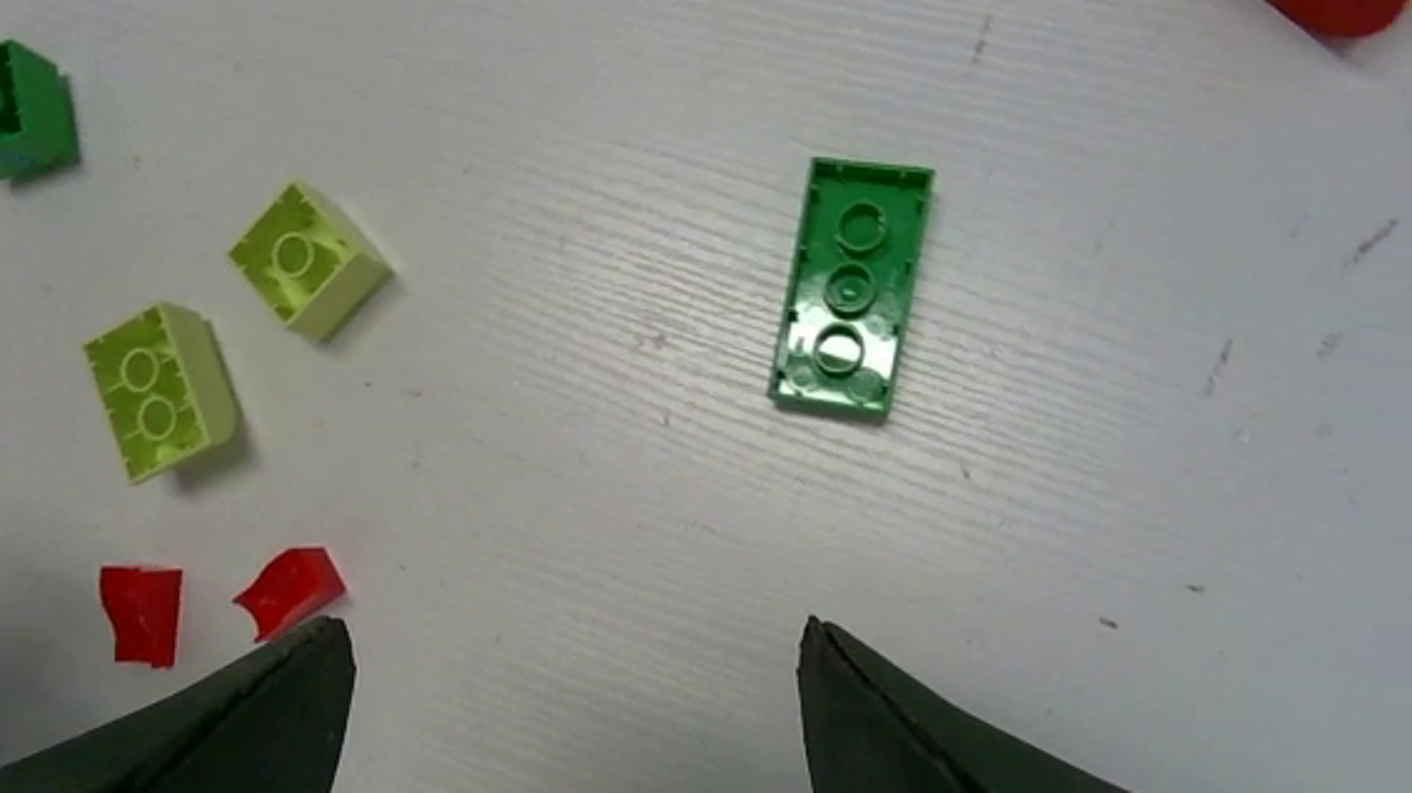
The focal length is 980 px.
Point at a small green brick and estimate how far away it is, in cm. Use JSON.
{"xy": [305, 258], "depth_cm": 28.9}
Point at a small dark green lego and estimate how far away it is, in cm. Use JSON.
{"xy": [1, 96], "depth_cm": 30.7}
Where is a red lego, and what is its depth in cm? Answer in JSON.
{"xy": [300, 582], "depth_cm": 29.2}
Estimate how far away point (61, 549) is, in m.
0.328
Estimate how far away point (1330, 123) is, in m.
0.235
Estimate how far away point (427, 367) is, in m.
0.294
